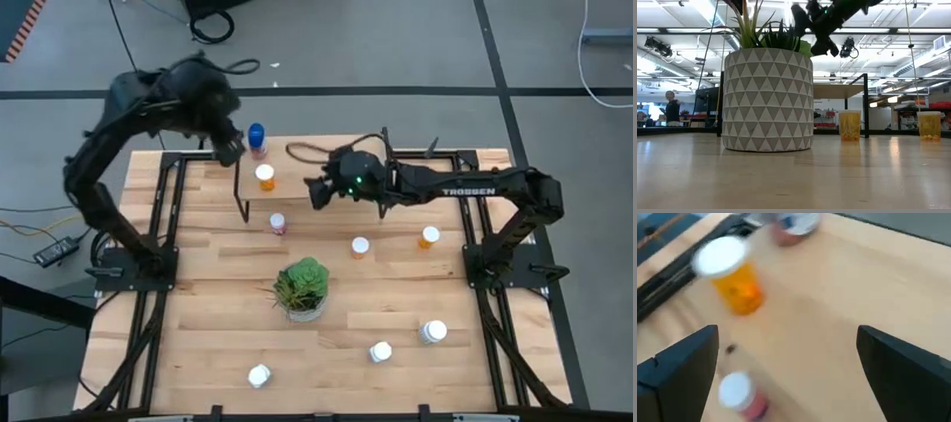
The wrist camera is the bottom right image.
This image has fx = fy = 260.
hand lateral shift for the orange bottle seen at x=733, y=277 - 1.6 in left.
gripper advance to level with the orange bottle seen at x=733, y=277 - 4.7 in.
